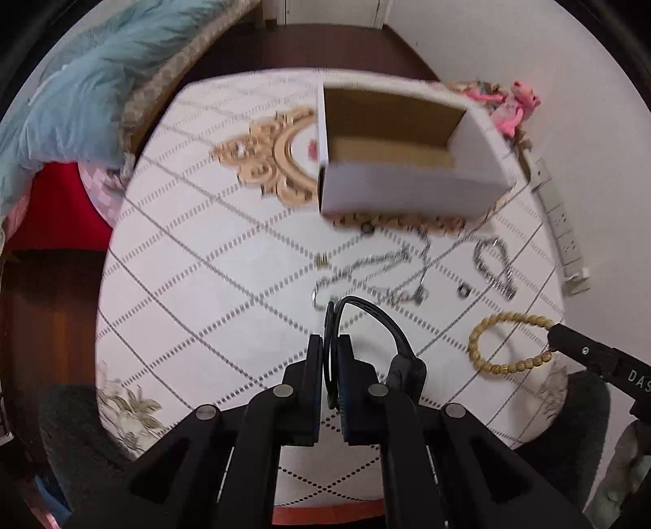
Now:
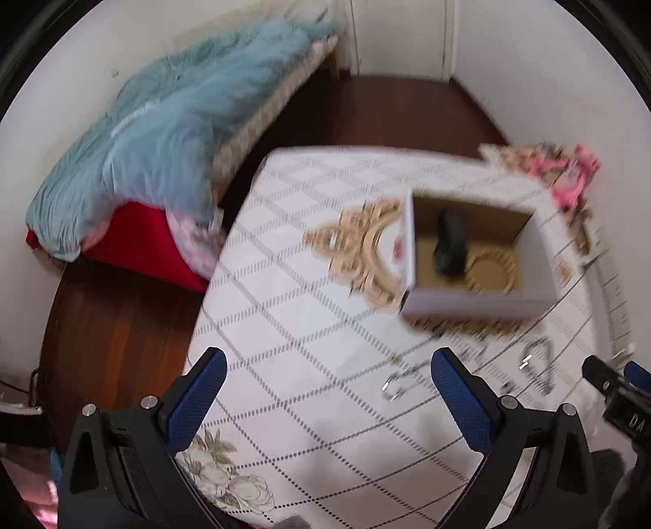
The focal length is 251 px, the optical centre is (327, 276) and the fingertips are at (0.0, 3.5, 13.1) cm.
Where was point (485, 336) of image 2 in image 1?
[426, 233]
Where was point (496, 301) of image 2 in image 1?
[431, 181]
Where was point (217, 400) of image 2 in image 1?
[130, 348]
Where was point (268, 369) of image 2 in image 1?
[176, 297]
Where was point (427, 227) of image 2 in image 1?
[348, 129]
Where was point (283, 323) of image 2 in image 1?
[190, 241]
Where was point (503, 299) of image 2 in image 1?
[438, 177]
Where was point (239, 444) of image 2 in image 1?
[163, 400]
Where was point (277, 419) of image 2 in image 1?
[195, 357]
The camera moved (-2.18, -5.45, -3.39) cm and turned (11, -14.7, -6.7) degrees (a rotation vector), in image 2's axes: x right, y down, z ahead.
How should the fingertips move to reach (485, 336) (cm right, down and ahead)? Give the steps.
Match in image 1: (426, 233)
Lens distortion: too large to triangulate
Depth by eye ≈ 23.8 cm
Right of the camera ≈ 18.0 cm
Down from the camera ≈ 6.9 cm
From the fingertips = (right, down, depth) - fingertips = (18.0, 6.9, 23.8) - (0.0, 3.5, 13.1) = (18.0, 3.4, 10.7) cm
Between the fingers? no
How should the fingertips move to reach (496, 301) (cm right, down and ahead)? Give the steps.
Match in image 1: (431, 181)
Lens distortion: too large to triangulate
Depth by eye ≈ 19.9 cm
Right of the camera ≈ 16.3 cm
Down from the camera ≈ 2.4 cm
From the fingertips = (right, down, depth) - fingertips = (16.3, 2.4, 19.9) - (0.0, 3.5, 13.1) = (16.3, -1.1, 6.8) cm
Between the fingers? no
